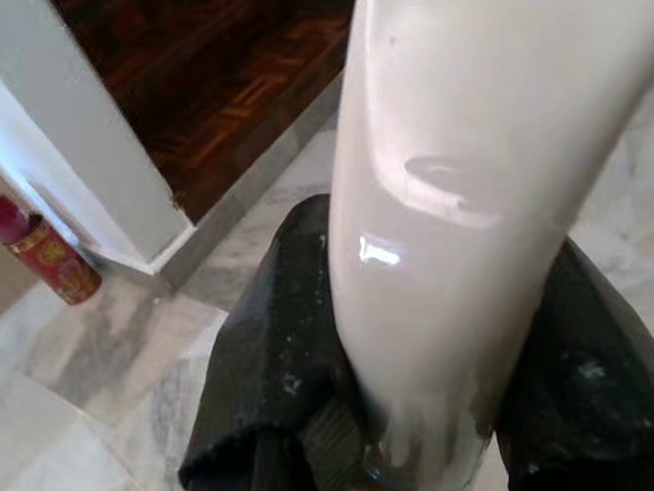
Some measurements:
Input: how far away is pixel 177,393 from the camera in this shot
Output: Roughly 100.2 cm.
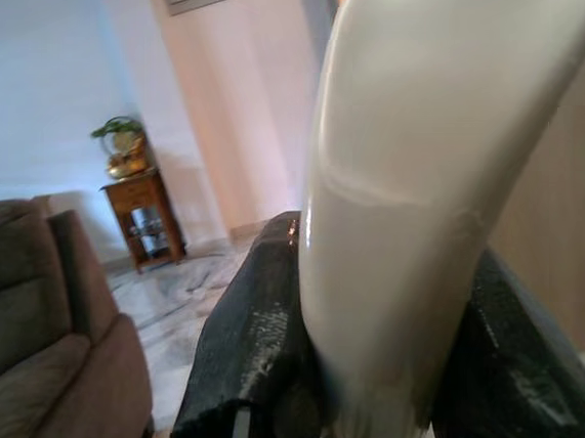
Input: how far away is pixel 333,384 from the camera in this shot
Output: Roughly 6.2 cm.
